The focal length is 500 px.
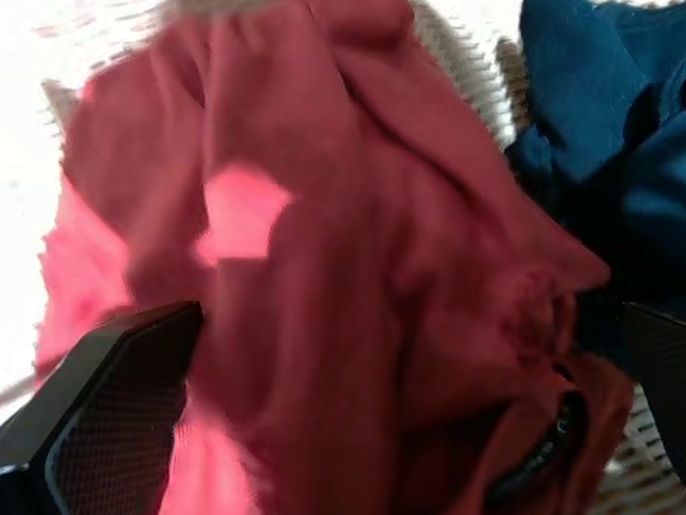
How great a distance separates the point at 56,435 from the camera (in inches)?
2.52

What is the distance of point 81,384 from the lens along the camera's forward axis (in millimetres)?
73

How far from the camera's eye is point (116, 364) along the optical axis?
0.078 m

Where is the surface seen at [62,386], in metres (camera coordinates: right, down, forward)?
(-0.041, 0.019, 0.073)

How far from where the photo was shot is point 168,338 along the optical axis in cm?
9.4

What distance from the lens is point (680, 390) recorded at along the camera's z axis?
8.9cm

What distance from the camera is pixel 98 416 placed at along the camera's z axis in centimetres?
7.2

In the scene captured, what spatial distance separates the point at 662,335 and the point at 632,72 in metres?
0.077

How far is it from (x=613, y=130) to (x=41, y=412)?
0.485 feet

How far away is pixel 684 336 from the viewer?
8.7 cm

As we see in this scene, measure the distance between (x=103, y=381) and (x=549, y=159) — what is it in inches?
5.48

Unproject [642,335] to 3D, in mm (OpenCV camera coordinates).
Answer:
(62, 16, 100)

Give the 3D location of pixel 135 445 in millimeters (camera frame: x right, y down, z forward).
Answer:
(-35, 31, 82)

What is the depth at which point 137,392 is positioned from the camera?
8.4 centimetres

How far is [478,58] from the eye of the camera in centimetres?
17.2
